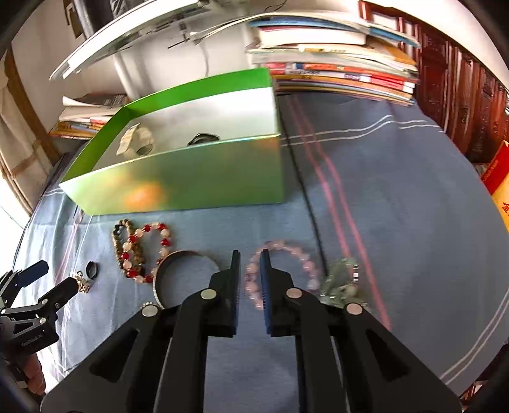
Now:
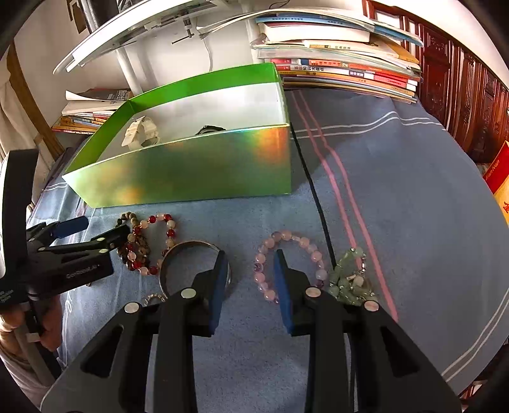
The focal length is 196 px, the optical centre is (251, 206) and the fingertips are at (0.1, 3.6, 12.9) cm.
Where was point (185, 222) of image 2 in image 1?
[178, 231]
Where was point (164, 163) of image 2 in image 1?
[160, 172]
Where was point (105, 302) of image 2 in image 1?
[102, 309]
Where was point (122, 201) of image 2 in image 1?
[119, 208]
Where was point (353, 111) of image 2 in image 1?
[348, 115]
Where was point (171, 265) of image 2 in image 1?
[166, 274]
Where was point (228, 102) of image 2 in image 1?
[221, 108]
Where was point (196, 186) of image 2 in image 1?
[189, 196]
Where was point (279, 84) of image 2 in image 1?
[273, 90]
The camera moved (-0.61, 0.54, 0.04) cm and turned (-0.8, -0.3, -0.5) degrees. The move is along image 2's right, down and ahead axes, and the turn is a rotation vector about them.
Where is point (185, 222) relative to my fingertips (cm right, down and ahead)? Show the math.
Match in image 1: (178, 231)
Lens distortion: small
With the camera's turn undone = (178, 231) rotated by (0.8, 0.3, 0.5) degrees = (179, 228)
Parallax in x = 179 - 185 = -6 px, too small to triangulate
Depth by eye ~ 17.9 cm
Right of the camera ~ -6.3 cm
Down from the camera ~ 1.5 cm
Offset = (right, down, depth) - fingertips = (-6.3, 1.5, 17.9) - (0.1, 3.6, 12.9) = (-6.4, -2.1, 5.0) cm
Is that point where the fingertips would close? no
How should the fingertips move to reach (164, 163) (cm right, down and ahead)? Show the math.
Match in image 1: (160, 172)
Lens distortion: small
With the camera's turn undone = (160, 172) rotated by (0.8, 0.3, 0.5) degrees = (161, 168)
Parallax in y = 168 - 163 = 5 px, too small to triangulate
Depth by eye ~ 14.8 cm
Right of the camera ~ -7.2 cm
Down from the camera ~ -3.5 cm
Offset = (right, down, depth) - fingertips = (-7.2, -3.5, 14.8) - (0.1, 3.6, 12.9) = (-7.3, -7.1, 1.9) cm
Is that point where the fingertips would close? no
